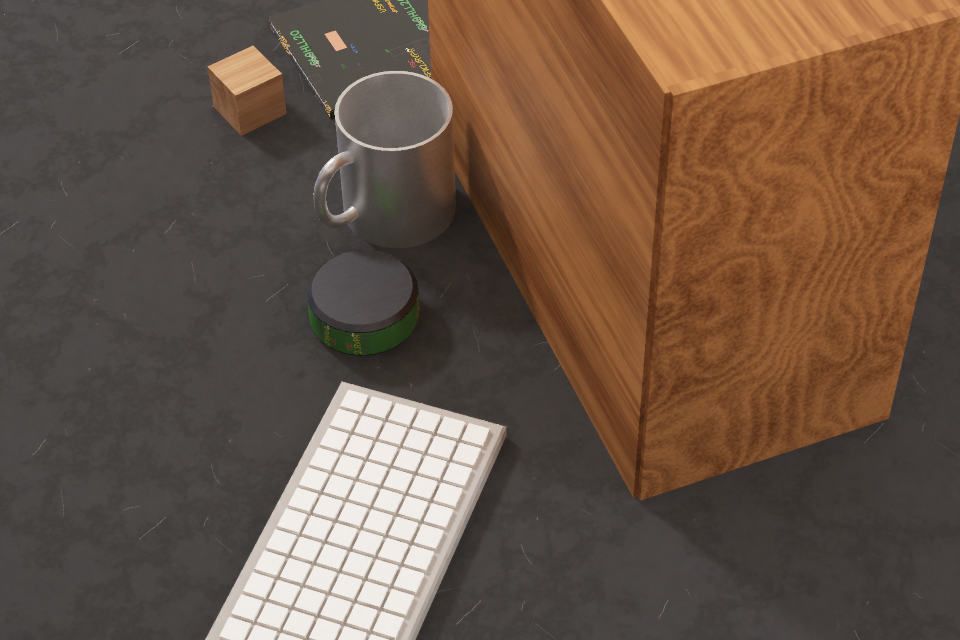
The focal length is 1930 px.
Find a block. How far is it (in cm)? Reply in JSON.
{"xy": [247, 90], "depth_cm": 160.7}
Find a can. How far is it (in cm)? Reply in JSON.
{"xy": [363, 302], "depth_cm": 146.1}
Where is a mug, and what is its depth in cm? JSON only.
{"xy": [392, 179], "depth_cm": 148.9}
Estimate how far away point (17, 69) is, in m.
1.696
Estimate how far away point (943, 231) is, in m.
1.551
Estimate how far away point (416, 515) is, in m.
1.352
